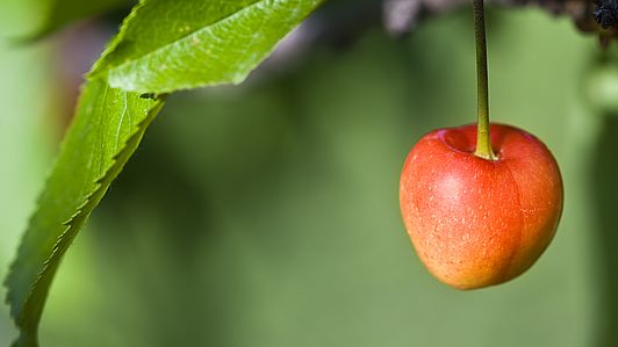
Hey, how wide's the red cherry @ (480, 204)?
1) 15 centimetres
2) 2 centimetres
3) 8 centimetres
4) 4 centimetres

2) 2 centimetres

